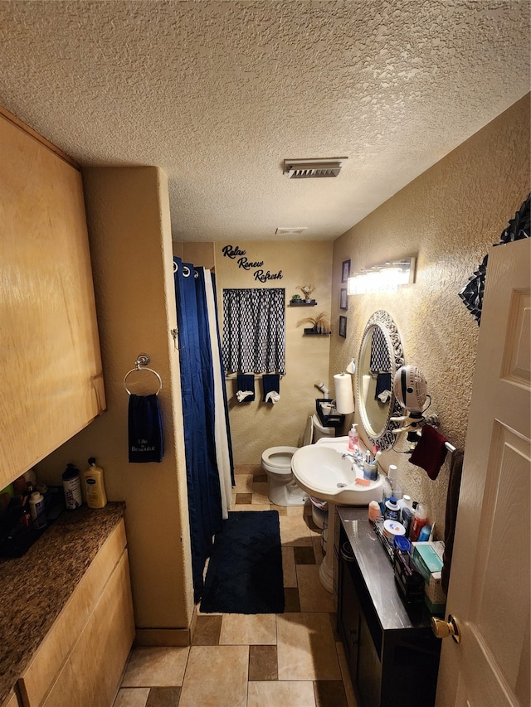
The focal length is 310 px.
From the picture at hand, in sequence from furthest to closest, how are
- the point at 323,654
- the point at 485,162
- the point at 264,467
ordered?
1. the point at 264,467
2. the point at 323,654
3. the point at 485,162

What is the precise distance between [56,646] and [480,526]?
4.54 ft

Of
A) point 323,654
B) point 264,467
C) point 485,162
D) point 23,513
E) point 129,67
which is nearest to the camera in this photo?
point 129,67

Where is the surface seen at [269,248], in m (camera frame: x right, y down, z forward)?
(0.04, -1.01, 2.96)

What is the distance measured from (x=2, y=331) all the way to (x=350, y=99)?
116 cm

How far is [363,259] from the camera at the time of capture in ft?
6.92

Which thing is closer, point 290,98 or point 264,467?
point 290,98

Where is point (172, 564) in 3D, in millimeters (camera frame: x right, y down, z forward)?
(-485, 1105, 1626)

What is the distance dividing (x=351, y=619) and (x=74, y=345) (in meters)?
1.79

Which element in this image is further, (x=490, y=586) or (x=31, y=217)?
(x=31, y=217)

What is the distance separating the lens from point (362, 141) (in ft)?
3.54

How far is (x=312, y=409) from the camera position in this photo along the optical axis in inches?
129

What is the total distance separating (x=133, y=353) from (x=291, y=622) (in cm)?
182

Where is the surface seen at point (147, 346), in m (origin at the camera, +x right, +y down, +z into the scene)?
(-0.54, -0.03, 1.42)

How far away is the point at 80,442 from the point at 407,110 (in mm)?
1826

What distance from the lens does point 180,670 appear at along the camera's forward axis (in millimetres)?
1608

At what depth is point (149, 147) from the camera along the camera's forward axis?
1112 millimetres

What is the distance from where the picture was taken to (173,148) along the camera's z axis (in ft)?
3.66

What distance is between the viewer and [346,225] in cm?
233

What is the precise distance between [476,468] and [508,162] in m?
0.87

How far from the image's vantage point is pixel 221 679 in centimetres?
157

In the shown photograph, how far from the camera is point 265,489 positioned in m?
3.12
